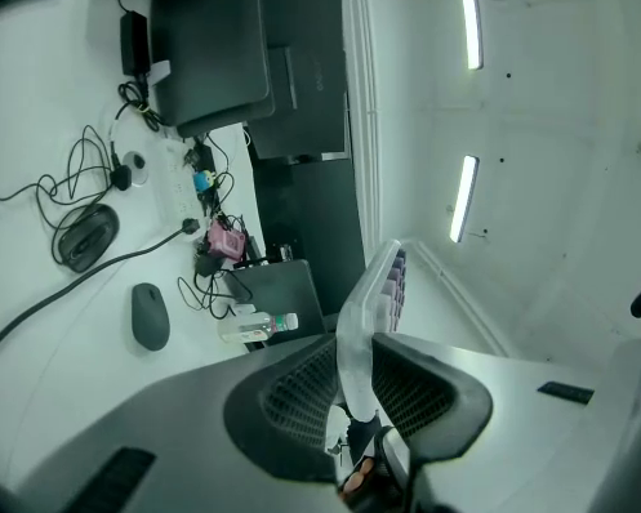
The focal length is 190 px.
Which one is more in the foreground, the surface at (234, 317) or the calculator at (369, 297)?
The calculator at (369, 297).

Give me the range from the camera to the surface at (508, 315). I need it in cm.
201.4 centimetres.

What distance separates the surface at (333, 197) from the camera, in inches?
26.9 inches.

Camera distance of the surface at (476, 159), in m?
1.586 metres.

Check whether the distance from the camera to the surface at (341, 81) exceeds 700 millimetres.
No.

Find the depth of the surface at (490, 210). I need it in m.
2.050 metres.

